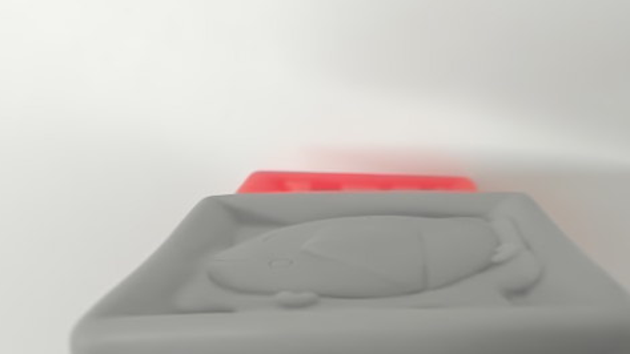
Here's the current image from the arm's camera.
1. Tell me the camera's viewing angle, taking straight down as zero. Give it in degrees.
11°
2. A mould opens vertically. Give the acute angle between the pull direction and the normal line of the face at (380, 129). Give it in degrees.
0°
